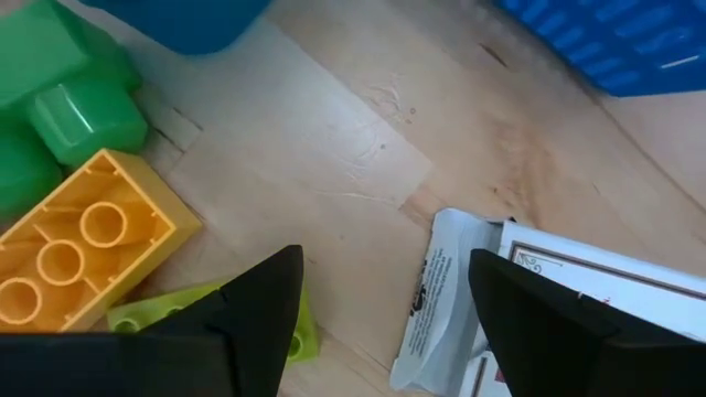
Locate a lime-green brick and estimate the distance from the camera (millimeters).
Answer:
[166,303], 114 millimeters

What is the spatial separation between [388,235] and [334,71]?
6.1 centimetres

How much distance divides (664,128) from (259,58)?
0.15m

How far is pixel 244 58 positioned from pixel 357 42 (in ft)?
0.13

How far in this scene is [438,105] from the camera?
12.8 centimetres

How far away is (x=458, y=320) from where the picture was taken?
11.3 cm

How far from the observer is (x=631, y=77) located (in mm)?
110

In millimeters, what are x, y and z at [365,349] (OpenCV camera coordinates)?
(5, 52, 126)

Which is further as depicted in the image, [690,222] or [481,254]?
[690,222]

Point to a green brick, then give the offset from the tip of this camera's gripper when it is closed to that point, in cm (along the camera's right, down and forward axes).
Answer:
[61, 110], offset (-9.1, -4.3, -1.2)

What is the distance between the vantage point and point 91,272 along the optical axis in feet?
0.34

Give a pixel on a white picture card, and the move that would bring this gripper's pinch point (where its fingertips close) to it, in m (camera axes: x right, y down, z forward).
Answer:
(638, 294), offset (0.079, 0.011, 0.002)

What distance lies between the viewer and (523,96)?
129mm

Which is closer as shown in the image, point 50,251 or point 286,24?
point 50,251

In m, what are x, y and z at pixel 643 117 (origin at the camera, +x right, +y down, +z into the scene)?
(0.107, -0.030, 0.130)

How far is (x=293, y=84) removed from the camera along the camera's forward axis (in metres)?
0.13

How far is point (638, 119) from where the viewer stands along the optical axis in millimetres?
130

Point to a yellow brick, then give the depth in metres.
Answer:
[77, 248], 0.101 metres

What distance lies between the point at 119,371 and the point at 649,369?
2.59 inches

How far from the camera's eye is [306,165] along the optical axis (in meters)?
0.13
